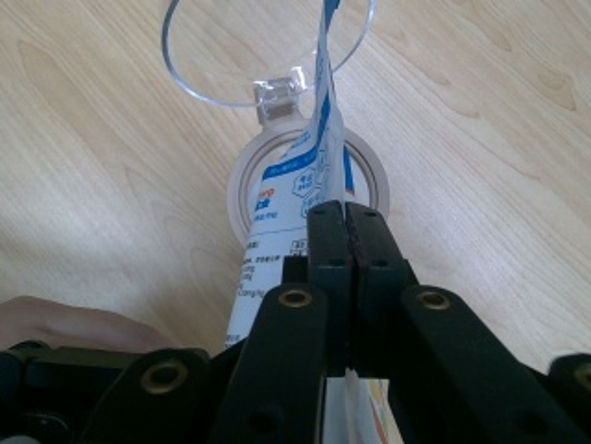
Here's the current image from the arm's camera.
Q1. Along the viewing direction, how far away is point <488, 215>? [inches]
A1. 11.3 inches.

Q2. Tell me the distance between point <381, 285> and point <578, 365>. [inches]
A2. 1.4 inches.

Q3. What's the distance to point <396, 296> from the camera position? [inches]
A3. 3.1 inches.

